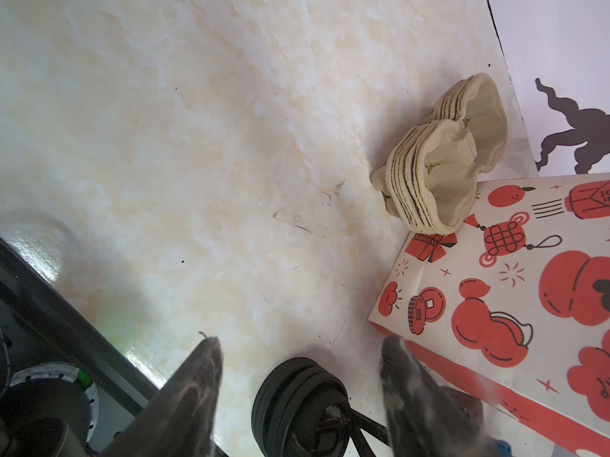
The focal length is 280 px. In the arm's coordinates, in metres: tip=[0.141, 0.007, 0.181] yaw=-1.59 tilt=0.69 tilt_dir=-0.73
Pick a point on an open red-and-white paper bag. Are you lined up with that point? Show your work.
Open red-and-white paper bag: pixel (562, 304)
Spot straight below the gripper: (200, 266)
Error right in the image ≈ 0.235 m
Error up in the image ≈ -0.020 m
Image right, in the arm's axes = (cos(yaw), sin(yaw)) = (cos(-1.59), sin(-1.59)) = (-0.019, -1.000)
Image up, in the arm's axes = (-sin(yaw), cos(yaw)) = (1.000, -0.019)
Move = error right × image right + error up × image up = 0.235 × (-0.019, -1.000) + (-0.020) × (1.000, -0.019) = (-0.024, -0.235) m
Target = tip + move = (0.141, 0.007) + (-0.024, -0.235) = (0.117, -0.228) m
Length of the move = √((-0.024)² + (-0.235)²) = 0.236 m
Lined up (within 0.02 m)? 0.236 ≥ 0.02, so no
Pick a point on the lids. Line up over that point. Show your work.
Lids: pixel (297, 407)
Spot straight below the gripper: (200, 266)
Error right in the image ≈ 0.076 m
Error up in the image ≈ -0.116 m
Image right, in the arm's axes = (cos(yaw), sin(yaw)) = (cos(-1.59), sin(-1.59)) = (-0.019, -1.000)
Image up, in the arm's axes = (-sin(yaw), cos(yaw)) = (1.000, -0.019)
Move = error right × image right + error up × image up = 0.076 × (-0.019, -1.000) + (-0.116) × (1.000, -0.019) = (-0.117, -0.074) m
Target = tip + move = (0.141, 0.007) + (-0.117, -0.074) = (0.024, -0.067) m
Length of the move = √((-0.117)² + (-0.074)²) = 0.138 m
Lined up before the move (within 0.02 m)? 0.138 ≥ 0.02, so no
